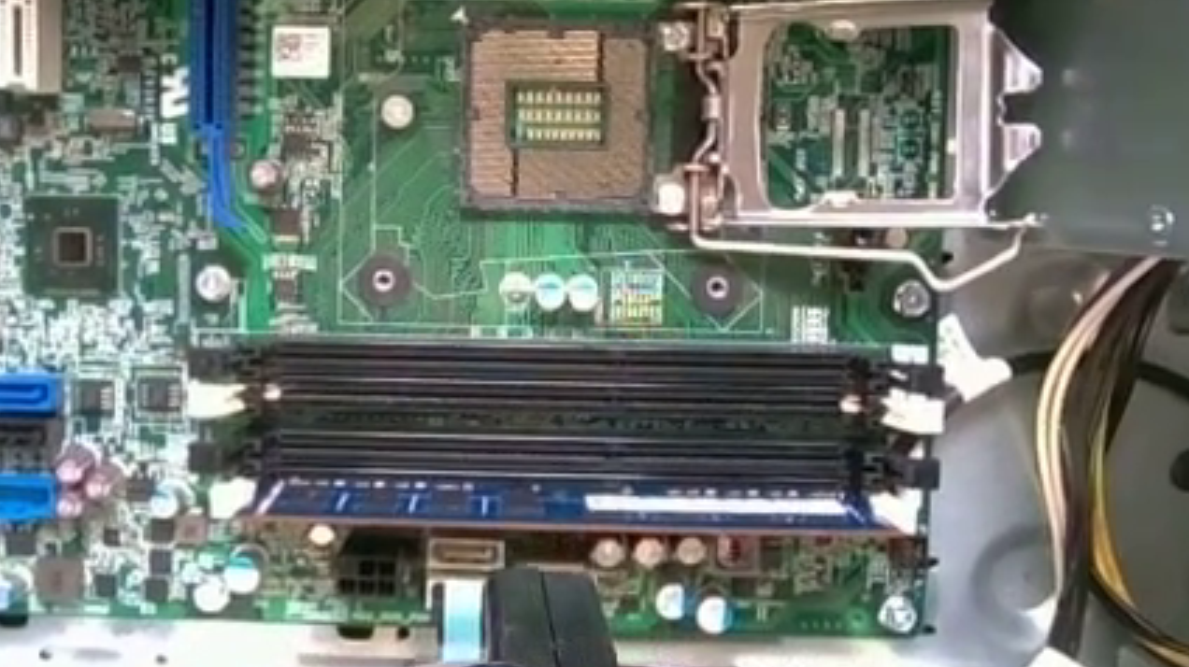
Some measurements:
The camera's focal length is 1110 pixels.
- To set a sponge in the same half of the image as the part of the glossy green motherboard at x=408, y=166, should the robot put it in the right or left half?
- left
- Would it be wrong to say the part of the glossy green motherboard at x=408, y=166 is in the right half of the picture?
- yes
